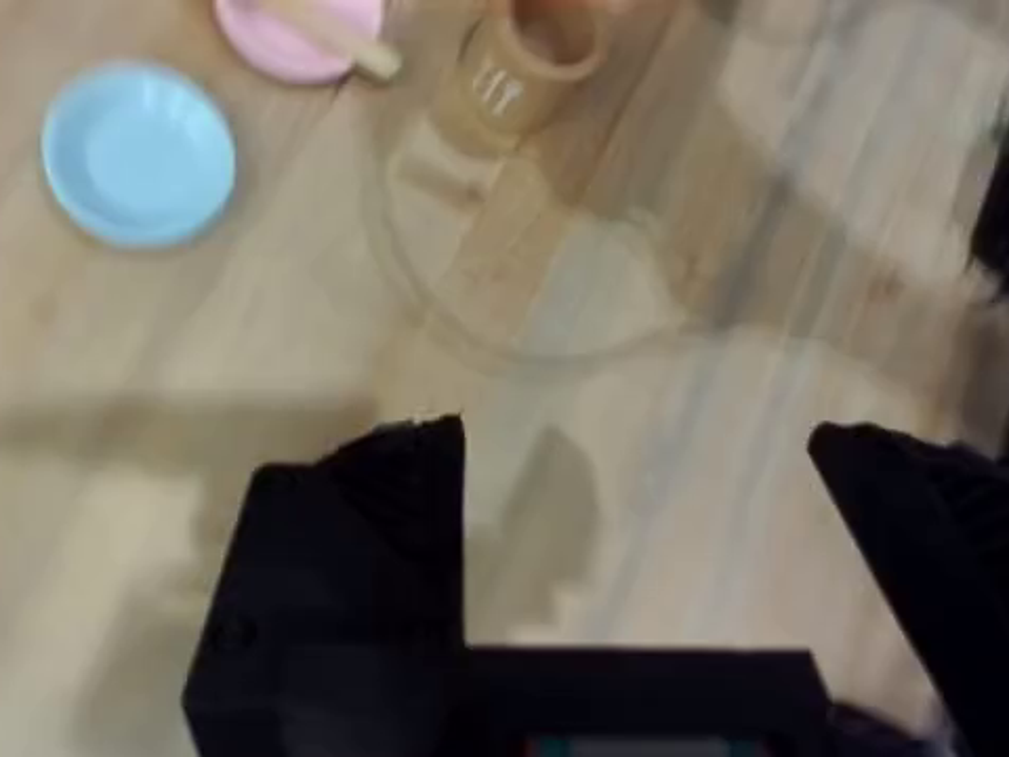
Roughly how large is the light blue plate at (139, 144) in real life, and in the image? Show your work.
Real size ≈ 8.3 cm
Edge pixels: (138, 64), (138, 247)
Size in pixels = 247 − 64 = 183 px
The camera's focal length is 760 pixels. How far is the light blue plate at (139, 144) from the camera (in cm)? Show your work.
Depth = focal length × real size ÷ size in pixels = 760 × 8.3 ÷ 183 = 34.5 cm
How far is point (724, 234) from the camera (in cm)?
43.9
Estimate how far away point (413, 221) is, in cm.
38.4
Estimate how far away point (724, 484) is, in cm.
41.7
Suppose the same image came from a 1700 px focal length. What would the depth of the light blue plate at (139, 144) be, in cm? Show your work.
Depth = focal length × real size ÷ size in pixels = 1700 × 8.3 ÷ 183 = 77.1 cm
